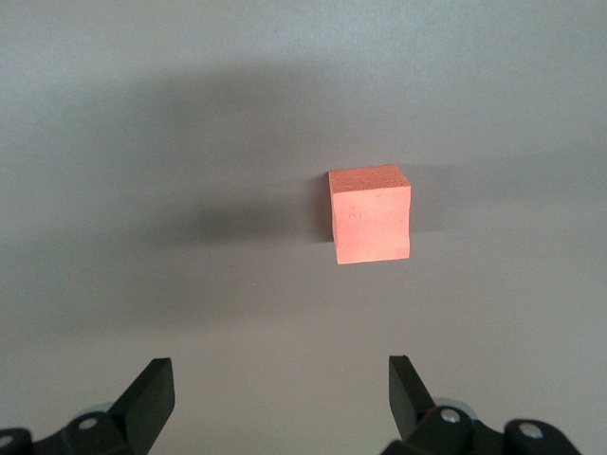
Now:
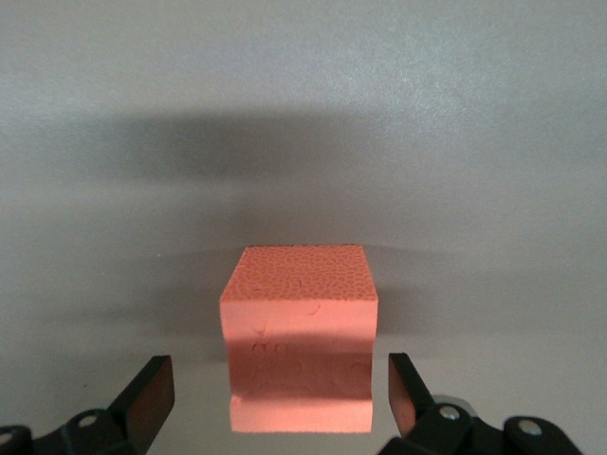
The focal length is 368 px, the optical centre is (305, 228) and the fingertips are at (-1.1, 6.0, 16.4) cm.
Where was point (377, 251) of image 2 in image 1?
[407, 167]
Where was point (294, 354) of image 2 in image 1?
[369, 219]
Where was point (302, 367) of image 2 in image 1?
[373, 225]
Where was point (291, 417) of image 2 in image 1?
[368, 253]
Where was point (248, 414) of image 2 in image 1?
[346, 253]
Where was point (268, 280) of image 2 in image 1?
[351, 183]
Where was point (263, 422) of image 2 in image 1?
[354, 257]
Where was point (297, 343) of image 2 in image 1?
[371, 212]
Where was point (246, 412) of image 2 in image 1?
[345, 252]
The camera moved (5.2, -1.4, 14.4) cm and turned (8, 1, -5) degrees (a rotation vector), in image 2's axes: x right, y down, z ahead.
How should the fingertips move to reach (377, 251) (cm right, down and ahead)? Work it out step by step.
In image 1: (407, 167)
Lens distortion: small
With the camera's turn undone = (407, 167) rotated by (-8, -1, 5) degrees = (402, 228)
Shift in x = 402 - 377 = 25 px
Pixels from centre = 402 - 305 = 97 px
Depth = (focal length · move right - pixels from centre · move ahead) / shift = (368 · 5.2 - 97 · 14.4) / 25 = (1913.6 - 1396.8) / 25 = 516.8 / 25 = 20.7 cm
Right of the camera = (x - centre x) · depth / focal length = (377 - 305) · 20.7 / 368 = 4.0 cm
Down from the camera = (y - centre y) · depth / focal length = (251 - 228) · 20.7 / 368 = 1.3 cm
Offset = (right, down, depth) - fingertips = (4.0, 1.3, 20.7) - (-1.1, 6.0, 16.4) = (5.1, -4.7, 4.3) cm
If I closed now, would that point be between the fingertips? no
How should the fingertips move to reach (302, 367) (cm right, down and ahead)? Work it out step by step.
In image 1: (373, 225)
Lens distortion: small
With the camera's turn undone = (373, 225) rotated by (-8, -1, 5) degrees = (365, 282)
Shift in y = 282 - 367 = -85 px
Pixels from centre = 282 - 228 = 54 px
Depth = (focal length · move down - pixels from centre · move ahead) / shift = (368 · (-1.4) - 54 · 14.4) / (-85) = (-515.2 - 777.6) / (-85) = -1292.8 / (-85) = 15.2 cm
Right of the camera = (x - centre x) · depth / focal length = (302 - 305) · 15.2 / 368 = -0.1 cm
Down from the camera = (y - centre y) · depth / focal length = (367 - 228) · 15.2 / 368 = 5.7 cm
Offset = (right, down, depth) - fingertips = (-0.1, 5.7, 15.2) - (-1.1, 6.0, 16.4) = (1.0, -0.3, -1.2) cm
If I closed now, would that point be between the fingertips? yes
